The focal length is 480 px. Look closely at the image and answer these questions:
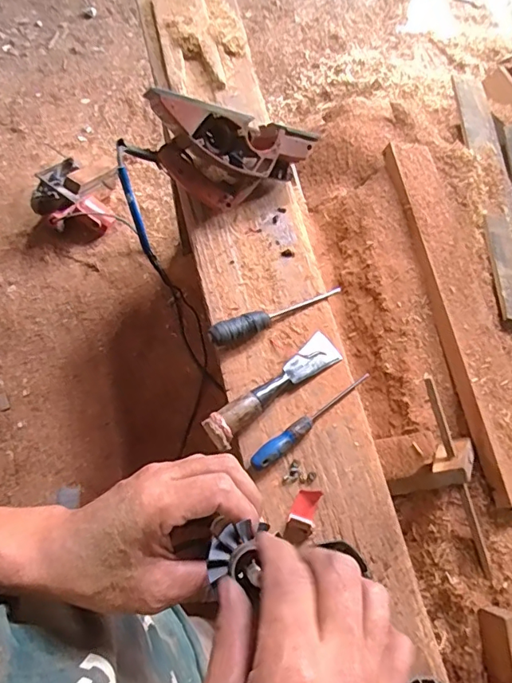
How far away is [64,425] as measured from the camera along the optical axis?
1.398m

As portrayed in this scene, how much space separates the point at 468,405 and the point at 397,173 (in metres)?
0.513

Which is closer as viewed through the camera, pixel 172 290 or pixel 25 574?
pixel 25 574

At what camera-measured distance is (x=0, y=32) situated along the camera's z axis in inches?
71.98

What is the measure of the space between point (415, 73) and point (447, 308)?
1.167 meters

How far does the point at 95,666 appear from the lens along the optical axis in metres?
0.309

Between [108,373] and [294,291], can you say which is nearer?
[294,291]

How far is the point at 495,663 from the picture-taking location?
30.14 inches

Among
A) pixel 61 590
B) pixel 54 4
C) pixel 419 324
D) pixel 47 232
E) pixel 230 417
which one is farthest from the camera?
pixel 54 4

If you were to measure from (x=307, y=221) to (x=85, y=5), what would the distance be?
4.750 ft

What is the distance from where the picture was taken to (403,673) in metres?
0.246

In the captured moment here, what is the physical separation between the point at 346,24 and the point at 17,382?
1765 mm

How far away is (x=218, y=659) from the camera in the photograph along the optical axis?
0.243 meters

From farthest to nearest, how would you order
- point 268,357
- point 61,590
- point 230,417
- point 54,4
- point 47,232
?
point 54,4 > point 47,232 > point 268,357 > point 230,417 > point 61,590

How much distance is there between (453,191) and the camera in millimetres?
1048

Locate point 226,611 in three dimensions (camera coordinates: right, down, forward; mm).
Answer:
(-16, 146, 262)

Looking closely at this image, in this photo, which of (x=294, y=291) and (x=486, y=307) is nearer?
(x=294, y=291)

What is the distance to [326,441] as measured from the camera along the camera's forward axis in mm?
724

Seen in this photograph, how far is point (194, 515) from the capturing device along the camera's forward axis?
29.7 cm

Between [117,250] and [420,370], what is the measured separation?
1.043m

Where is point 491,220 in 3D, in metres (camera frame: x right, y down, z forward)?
(0.515, -0.264, 1.058)

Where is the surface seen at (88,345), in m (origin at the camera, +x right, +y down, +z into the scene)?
(-0.506, 0.011, 1.468)

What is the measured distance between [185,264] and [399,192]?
70.1 centimetres
